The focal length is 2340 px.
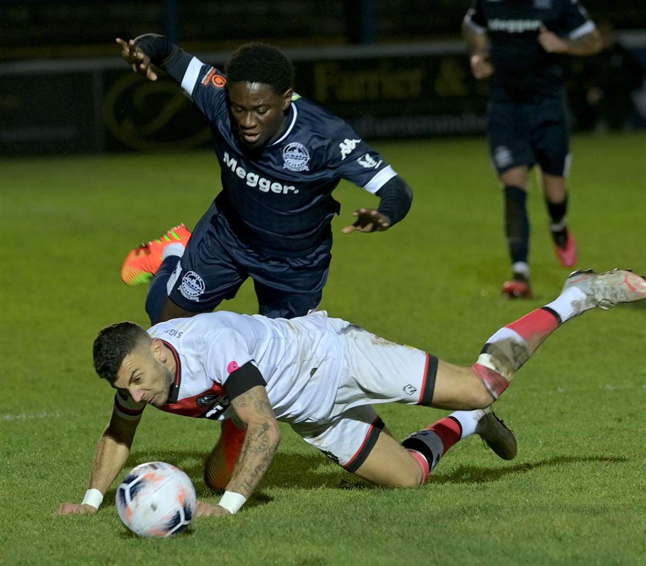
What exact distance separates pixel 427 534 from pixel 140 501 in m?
1.09

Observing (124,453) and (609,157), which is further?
(609,157)

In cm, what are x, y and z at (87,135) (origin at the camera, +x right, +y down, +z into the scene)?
(-397, -248, 3947)

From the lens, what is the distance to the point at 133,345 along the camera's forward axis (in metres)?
8.91

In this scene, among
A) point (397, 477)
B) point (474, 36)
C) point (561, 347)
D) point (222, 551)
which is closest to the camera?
point (222, 551)

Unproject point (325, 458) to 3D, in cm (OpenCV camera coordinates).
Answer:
(1, 89, 1189)

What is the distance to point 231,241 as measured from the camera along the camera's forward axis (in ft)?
39.7

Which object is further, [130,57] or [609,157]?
[609,157]

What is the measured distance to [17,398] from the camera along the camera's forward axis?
14375mm

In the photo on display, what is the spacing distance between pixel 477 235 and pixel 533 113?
6.36 meters

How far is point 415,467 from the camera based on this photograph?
34.2 feet

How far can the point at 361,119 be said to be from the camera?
41312 millimetres

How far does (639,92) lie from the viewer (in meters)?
44.1

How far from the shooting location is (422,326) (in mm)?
17844

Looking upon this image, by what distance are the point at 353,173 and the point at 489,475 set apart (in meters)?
1.57

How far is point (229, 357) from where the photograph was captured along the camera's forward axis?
926 cm

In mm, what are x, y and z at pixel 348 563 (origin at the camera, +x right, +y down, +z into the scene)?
(91, 989, 8258)

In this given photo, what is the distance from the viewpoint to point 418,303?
19578 millimetres

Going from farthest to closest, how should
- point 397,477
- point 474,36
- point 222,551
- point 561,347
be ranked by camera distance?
1. point 474,36
2. point 561,347
3. point 397,477
4. point 222,551

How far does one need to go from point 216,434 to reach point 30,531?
376 centimetres

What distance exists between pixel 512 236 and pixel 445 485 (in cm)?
931

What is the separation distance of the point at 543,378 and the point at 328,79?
26.6m
